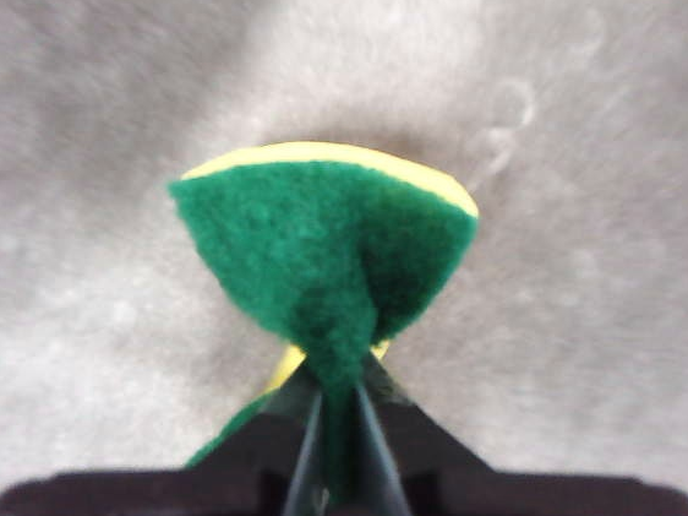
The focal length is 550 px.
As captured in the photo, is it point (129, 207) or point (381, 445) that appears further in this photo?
point (129, 207)

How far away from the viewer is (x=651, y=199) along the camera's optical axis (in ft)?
0.469

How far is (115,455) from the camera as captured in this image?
0.524 ft

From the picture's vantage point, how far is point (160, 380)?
0.514 feet

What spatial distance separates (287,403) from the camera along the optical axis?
0.330 ft

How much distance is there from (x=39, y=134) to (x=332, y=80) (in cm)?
8.4

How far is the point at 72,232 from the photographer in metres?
0.157

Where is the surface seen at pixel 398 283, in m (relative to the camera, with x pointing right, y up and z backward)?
(0.013, -0.006, -0.130)

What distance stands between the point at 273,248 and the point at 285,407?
0.129 feet

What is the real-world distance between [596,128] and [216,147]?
0.100 meters

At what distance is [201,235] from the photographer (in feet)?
0.460

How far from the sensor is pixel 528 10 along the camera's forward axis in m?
0.142

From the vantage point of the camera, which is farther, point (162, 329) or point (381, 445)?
point (162, 329)

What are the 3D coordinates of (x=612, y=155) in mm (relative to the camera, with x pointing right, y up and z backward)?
(69, 26, -143)

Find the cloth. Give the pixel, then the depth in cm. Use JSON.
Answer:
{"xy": [329, 240], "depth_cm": 12.2}

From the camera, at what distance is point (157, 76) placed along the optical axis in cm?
15.2

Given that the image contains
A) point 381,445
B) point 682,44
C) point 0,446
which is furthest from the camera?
point 0,446

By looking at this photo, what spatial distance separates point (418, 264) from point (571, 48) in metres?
0.069
